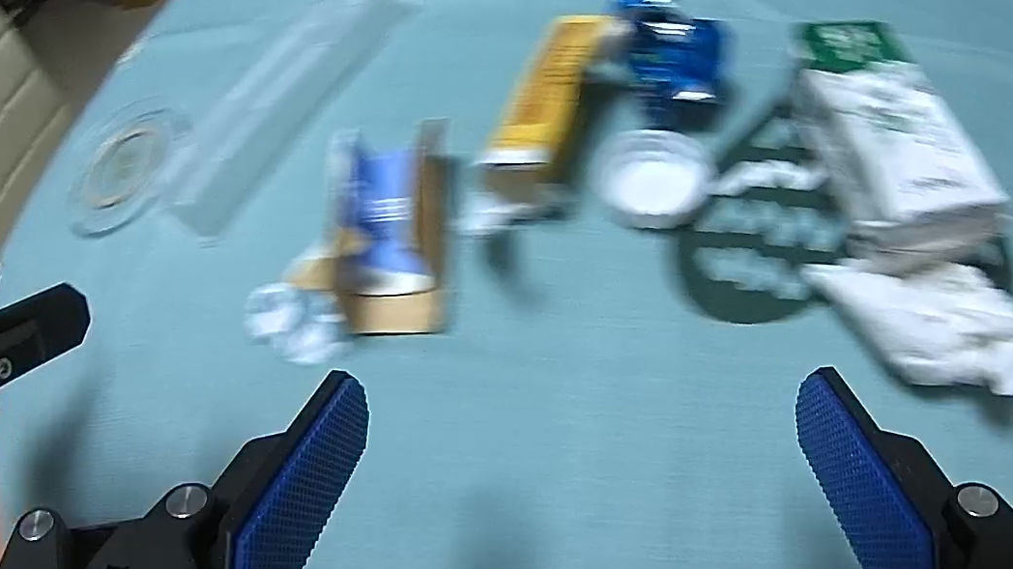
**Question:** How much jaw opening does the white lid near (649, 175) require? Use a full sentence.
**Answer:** Width-wise, the white lid near (649, 175) comes in at 44 millimeters.

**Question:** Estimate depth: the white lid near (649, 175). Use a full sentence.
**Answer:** The white lid near (649, 175) sits 230 millimeters from the camera.

